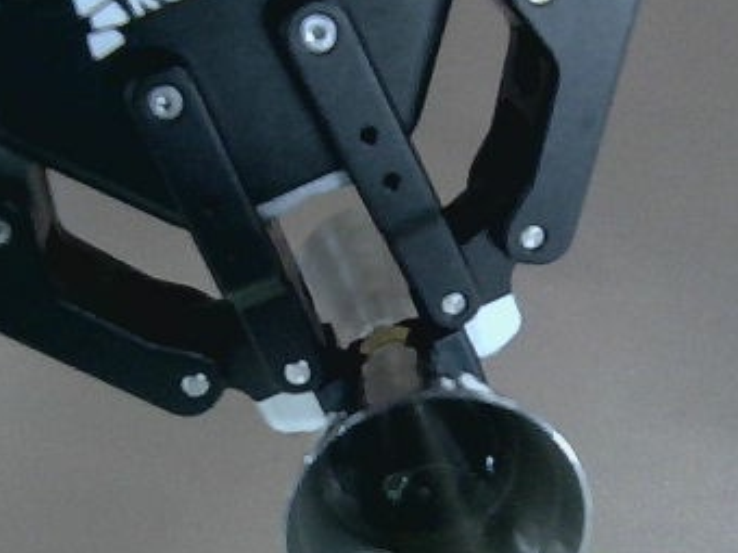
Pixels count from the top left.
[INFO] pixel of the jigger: <441, 525>
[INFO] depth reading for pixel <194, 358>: 7 inches
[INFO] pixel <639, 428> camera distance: 14 inches
